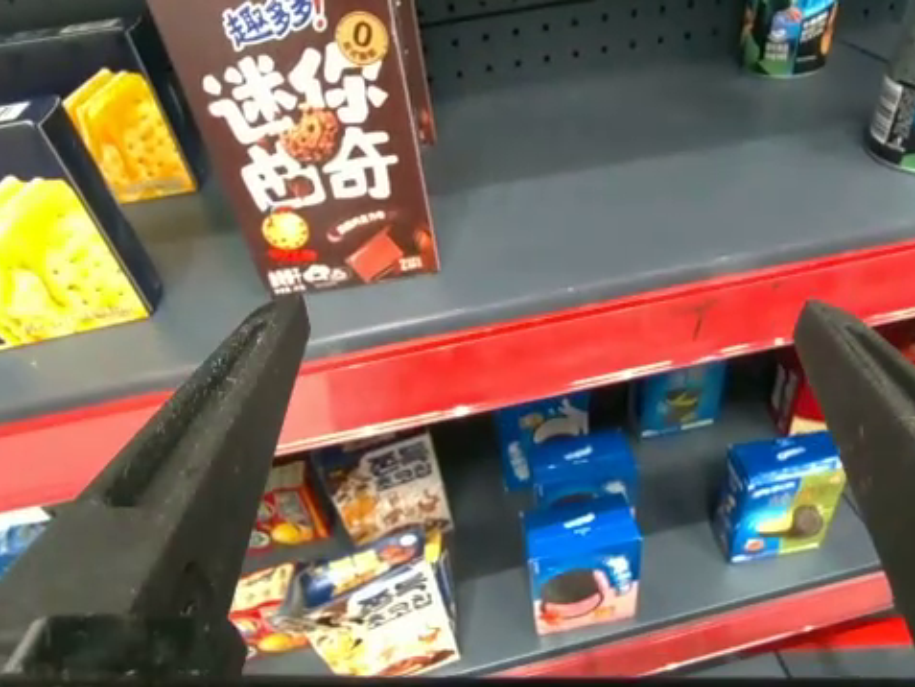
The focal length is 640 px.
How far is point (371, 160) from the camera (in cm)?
27.8
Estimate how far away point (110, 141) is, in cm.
38.7
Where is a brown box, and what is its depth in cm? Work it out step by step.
Location: (292, 70)
Edges: (210, 150), (411, 116)
Apparent span = √((411 - 210)² + (150 - 116)²) = 204 px
True span ≈ 8.5 cm
Depth = focal length × true span / apparent span = 640 × 8.5 / 204 = 26.7 cm
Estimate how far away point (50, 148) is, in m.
0.258
